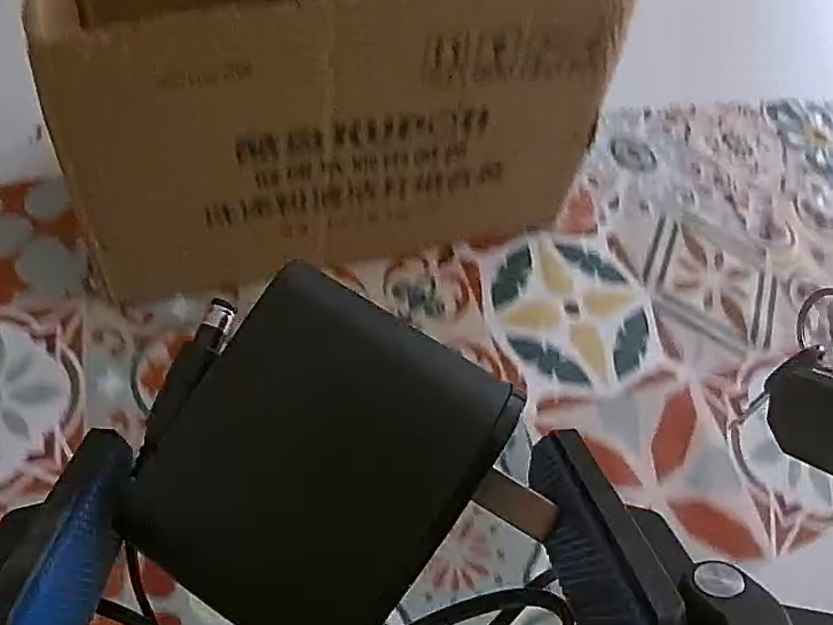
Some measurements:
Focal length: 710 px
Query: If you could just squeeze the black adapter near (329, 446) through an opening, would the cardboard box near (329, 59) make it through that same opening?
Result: no
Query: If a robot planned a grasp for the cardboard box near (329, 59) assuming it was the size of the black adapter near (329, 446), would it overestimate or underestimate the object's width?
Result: underestimate
